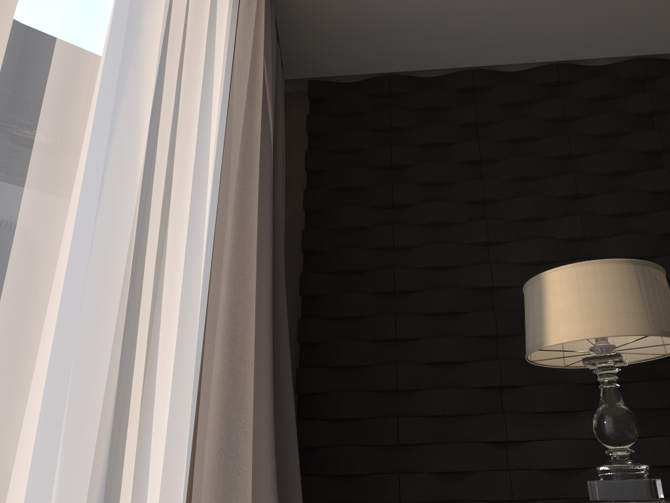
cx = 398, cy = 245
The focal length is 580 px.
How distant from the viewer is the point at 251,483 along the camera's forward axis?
1.44 metres

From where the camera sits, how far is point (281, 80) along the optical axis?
98.1 inches

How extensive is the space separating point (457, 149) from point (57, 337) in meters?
2.11

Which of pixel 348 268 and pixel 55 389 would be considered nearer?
pixel 55 389

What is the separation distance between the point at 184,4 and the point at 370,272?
1454 mm

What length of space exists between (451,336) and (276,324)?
2.25 feet

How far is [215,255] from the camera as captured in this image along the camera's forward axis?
145 centimetres

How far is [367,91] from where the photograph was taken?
109 inches

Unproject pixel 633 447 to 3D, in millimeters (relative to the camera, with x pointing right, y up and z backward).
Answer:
(857, -737, -2103)

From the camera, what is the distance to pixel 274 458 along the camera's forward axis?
153cm

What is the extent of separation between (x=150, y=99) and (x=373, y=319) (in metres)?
1.58

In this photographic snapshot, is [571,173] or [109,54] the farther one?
[571,173]

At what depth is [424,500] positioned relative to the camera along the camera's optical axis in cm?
207

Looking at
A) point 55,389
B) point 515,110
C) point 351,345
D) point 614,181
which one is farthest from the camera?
point 515,110

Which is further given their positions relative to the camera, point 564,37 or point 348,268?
point 564,37

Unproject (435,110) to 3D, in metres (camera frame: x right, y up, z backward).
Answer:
(0.18, 0.64, -2.73)

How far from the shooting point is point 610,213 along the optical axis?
7.99 ft

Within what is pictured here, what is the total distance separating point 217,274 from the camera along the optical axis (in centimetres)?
145

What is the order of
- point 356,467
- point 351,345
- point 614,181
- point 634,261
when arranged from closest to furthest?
1. point 634,261
2. point 356,467
3. point 351,345
4. point 614,181

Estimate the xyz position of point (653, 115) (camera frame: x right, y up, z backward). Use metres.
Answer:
(1.17, 0.60, -2.64)

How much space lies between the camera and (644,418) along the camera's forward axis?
2128 mm

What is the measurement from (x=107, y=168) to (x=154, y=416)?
18.9 inches

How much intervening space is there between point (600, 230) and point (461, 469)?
1.12 m
